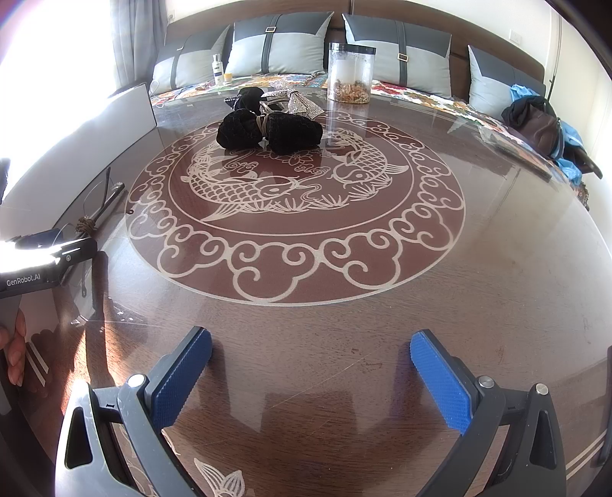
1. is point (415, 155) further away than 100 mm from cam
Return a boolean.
True
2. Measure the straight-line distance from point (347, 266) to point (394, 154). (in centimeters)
17 cm.
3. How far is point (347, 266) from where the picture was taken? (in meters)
0.14 m.
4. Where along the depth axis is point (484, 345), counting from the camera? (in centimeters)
11 cm.
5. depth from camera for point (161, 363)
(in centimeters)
7 cm.
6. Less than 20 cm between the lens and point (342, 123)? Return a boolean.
False
